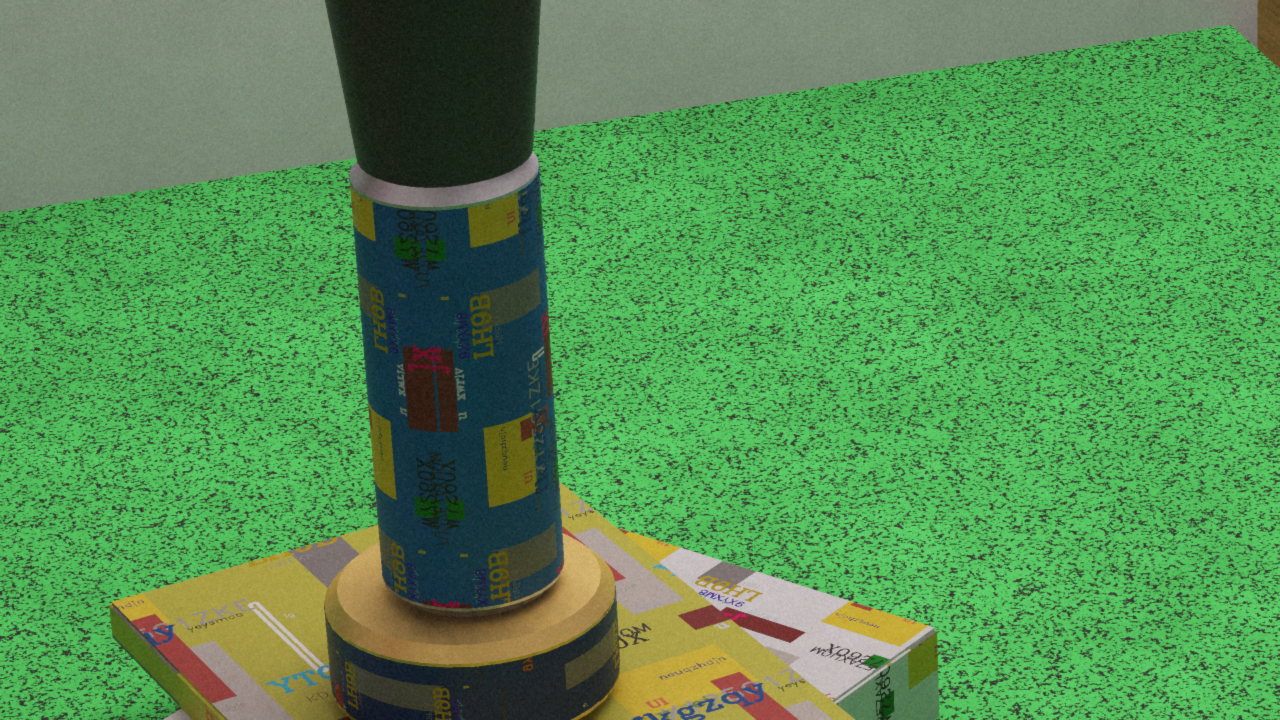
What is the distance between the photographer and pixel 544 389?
133.1 cm

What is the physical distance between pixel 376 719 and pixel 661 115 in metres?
0.578

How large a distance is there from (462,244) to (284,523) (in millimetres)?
305

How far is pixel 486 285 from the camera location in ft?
4.271

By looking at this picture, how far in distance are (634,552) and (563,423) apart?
0.187m

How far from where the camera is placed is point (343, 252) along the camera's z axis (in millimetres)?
1779

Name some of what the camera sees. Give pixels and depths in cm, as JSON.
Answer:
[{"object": "can", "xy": [460, 390], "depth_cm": 131.3}]

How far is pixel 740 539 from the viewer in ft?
5.090

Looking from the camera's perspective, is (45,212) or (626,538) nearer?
(626,538)

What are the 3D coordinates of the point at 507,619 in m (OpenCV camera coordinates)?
(-0.038, 0.074, 1.346)

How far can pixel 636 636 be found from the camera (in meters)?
1.406

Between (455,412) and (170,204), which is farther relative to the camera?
(170,204)

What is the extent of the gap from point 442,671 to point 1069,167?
1.828 feet

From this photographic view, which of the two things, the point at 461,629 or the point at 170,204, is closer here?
the point at 461,629

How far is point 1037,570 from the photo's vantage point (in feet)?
4.992

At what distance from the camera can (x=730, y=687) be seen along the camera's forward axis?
137.5cm

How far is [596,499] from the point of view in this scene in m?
1.583

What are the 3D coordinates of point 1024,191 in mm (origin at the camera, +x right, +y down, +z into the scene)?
(147, -64, 1799)
